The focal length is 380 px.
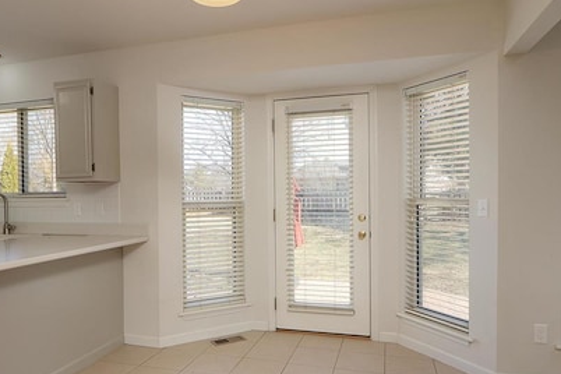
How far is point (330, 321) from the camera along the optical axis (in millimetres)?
3384

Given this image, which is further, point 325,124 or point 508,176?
point 325,124

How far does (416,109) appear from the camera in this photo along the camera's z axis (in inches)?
124

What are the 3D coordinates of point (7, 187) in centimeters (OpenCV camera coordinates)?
(-270, 2, 368)

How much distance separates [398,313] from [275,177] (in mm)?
1602

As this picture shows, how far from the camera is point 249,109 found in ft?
11.6

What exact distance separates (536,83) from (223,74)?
219 cm

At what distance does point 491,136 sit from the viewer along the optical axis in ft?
8.39

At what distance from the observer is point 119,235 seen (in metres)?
3.26

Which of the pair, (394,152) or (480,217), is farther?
(394,152)

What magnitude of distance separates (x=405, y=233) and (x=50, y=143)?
132 inches

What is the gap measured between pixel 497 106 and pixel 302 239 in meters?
1.83

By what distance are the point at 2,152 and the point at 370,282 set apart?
3.79 meters

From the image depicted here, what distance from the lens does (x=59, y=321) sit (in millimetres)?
2582

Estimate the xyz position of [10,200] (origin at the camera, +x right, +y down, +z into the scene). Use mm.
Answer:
(-2629, 138, 3613)

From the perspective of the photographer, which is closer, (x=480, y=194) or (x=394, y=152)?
(x=480, y=194)

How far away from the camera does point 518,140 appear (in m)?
2.50

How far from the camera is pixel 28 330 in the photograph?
235 cm

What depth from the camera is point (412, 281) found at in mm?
3122

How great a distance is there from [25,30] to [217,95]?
152 centimetres

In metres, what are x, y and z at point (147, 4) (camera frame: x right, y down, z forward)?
(-0.90, -1.22, 2.59)
